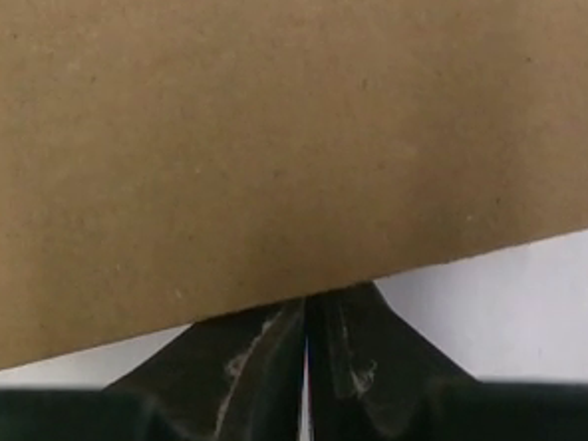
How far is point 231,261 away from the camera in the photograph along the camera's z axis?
4.04 inches

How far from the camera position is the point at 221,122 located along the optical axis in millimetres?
98

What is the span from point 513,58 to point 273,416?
53mm

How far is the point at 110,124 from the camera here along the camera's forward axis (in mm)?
99

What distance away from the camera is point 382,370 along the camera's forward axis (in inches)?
3.36

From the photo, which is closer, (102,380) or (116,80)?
(116,80)

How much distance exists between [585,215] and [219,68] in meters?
0.050

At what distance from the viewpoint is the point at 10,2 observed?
95 mm

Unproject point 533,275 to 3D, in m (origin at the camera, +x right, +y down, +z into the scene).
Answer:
(0.048, 0.011, 0.154)

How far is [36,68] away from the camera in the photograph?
0.097 meters

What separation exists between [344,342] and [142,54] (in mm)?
43

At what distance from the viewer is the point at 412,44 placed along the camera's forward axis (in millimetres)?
95

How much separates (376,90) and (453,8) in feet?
0.045

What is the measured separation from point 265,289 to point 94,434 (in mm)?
71

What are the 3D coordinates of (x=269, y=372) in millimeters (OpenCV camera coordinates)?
(-3, 16, 86)

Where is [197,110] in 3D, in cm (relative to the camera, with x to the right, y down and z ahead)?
(-1.2, -1.4, 9.8)

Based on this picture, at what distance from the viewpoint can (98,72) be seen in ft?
0.319

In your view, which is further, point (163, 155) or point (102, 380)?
point (102, 380)

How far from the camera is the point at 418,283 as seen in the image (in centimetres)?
15.6

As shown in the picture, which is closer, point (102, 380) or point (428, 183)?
point (428, 183)

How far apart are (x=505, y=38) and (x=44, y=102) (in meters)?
0.058
